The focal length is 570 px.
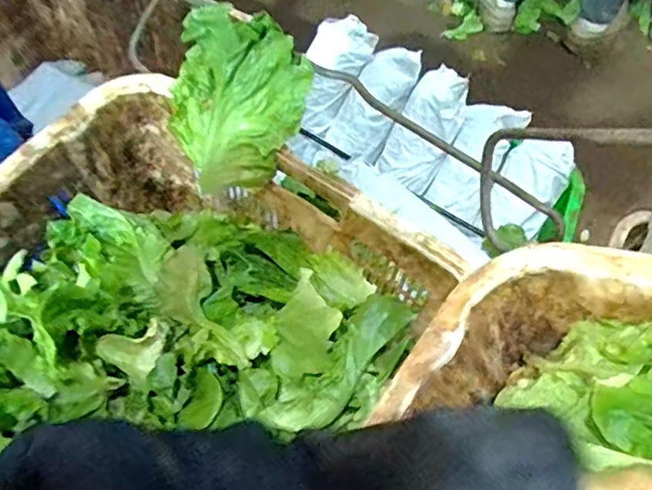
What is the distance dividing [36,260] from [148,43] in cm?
74.6

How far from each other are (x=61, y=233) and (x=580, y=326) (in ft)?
1.73

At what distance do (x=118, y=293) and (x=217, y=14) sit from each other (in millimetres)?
297

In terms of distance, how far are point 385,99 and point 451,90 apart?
123mm

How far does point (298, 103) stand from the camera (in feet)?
1.91

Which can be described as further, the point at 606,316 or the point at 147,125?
the point at 147,125

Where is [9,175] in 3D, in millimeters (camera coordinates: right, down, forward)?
(-299, -66, 550)

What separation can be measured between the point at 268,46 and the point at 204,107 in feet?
0.30

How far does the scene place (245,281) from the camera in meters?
0.63

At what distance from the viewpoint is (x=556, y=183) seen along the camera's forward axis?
1.00 m

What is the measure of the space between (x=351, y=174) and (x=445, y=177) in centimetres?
19.7

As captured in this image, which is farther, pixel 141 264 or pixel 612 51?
pixel 612 51

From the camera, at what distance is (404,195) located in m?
0.98

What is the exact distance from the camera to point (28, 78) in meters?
1.20

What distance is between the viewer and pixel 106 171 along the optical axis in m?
0.64

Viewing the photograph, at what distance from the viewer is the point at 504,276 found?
0.42m

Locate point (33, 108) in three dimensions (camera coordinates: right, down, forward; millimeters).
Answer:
(-649, -303, 1290)

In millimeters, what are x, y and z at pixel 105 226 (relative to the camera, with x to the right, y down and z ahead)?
(-244, -20, 639)

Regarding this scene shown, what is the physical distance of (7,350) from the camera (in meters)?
0.60

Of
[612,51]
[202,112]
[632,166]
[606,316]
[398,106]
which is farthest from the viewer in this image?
[612,51]

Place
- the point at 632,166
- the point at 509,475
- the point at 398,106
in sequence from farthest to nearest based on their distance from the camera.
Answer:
the point at 632,166
the point at 398,106
the point at 509,475

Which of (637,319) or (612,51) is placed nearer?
(637,319)

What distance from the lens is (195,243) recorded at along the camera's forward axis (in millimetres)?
676
